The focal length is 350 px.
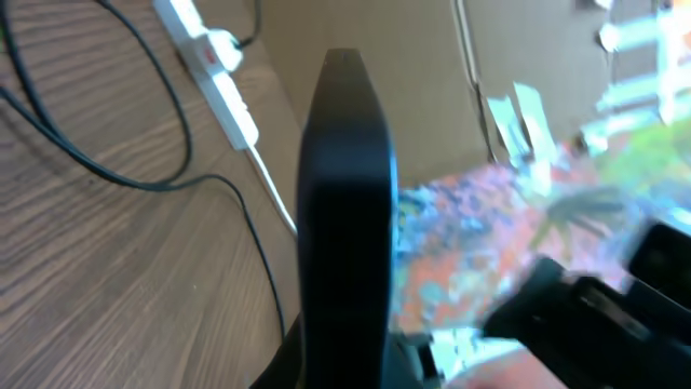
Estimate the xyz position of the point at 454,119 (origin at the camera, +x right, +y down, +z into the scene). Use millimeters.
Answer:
(275, -194, 897)

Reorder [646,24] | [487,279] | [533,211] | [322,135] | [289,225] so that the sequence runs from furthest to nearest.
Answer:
[487,279] → [533,211] → [646,24] → [289,225] → [322,135]

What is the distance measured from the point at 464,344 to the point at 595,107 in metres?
0.768

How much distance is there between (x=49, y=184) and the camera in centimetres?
22.3

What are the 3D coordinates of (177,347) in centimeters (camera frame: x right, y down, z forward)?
(-13.8, 12.4, 28.4)

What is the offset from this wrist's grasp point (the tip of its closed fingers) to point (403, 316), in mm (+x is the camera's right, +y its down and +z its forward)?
(198, 387, 1125)

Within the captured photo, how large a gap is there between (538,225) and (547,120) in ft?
1.074

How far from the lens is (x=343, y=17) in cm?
78.6

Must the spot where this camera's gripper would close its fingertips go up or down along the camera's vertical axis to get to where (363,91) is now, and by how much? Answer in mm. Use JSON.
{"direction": "up", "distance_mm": 55}

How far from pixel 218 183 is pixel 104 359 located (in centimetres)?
23.4

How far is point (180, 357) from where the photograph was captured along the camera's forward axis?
0.935 feet

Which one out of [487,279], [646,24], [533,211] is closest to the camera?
[646,24]

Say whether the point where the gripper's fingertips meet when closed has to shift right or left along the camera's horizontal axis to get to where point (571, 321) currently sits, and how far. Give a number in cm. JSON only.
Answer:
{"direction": "right", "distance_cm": 15.2}

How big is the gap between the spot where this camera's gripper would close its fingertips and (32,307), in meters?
0.202

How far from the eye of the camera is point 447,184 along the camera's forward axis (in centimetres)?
98.4

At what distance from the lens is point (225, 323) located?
0.354 m

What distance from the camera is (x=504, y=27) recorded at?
80.3 centimetres

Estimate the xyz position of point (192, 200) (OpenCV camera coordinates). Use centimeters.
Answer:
(-16.0, 0.5, 36.4)

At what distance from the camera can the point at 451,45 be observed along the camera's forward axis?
81.7cm

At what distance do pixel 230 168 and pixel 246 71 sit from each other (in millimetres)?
255

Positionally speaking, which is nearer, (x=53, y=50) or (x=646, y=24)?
(x=53, y=50)

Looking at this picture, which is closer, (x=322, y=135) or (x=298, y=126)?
(x=322, y=135)

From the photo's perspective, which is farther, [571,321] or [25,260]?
[571,321]

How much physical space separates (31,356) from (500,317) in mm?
266

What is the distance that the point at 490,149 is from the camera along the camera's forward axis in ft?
3.080

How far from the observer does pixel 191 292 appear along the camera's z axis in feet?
1.054

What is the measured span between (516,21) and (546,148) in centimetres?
34.6
